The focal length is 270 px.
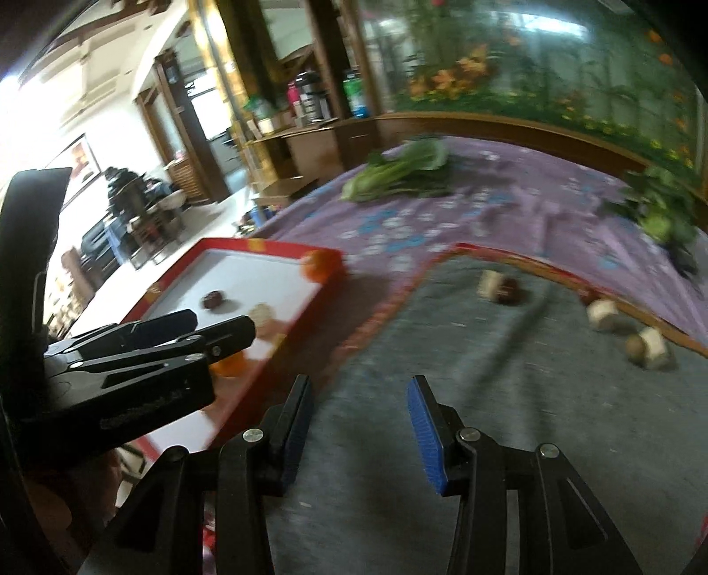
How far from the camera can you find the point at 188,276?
35.3 centimetres

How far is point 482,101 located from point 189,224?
11.474ft

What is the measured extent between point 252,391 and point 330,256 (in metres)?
0.154

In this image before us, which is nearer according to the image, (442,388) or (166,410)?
(166,410)

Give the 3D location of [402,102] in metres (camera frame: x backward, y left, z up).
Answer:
(-1.107, -0.241, 1.119)

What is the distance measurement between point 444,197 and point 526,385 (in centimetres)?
30.7

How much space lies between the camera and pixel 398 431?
0.166 m

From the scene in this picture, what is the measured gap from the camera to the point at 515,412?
153 mm

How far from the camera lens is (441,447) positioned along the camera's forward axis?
72 millimetres

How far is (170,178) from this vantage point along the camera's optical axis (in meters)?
3.359

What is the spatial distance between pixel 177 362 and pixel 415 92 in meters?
1.535

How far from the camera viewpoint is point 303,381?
0.357ft

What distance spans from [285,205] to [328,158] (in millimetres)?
424

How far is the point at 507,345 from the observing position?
187mm

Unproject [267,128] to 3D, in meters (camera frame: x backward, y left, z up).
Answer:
(-1.559, 0.647, 1.336)

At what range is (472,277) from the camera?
0.239 meters

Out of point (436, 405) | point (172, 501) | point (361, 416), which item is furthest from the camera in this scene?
point (361, 416)

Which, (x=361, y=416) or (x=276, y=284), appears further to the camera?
(x=276, y=284)

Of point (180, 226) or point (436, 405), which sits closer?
point (436, 405)

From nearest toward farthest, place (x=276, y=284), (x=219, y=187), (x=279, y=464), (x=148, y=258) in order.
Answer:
1. (x=279, y=464)
2. (x=276, y=284)
3. (x=148, y=258)
4. (x=219, y=187)

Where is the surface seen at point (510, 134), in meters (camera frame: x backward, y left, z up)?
(-0.883, -0.689, 0.807)

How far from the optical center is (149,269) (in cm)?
240.0

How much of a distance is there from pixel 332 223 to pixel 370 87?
4.229 ft
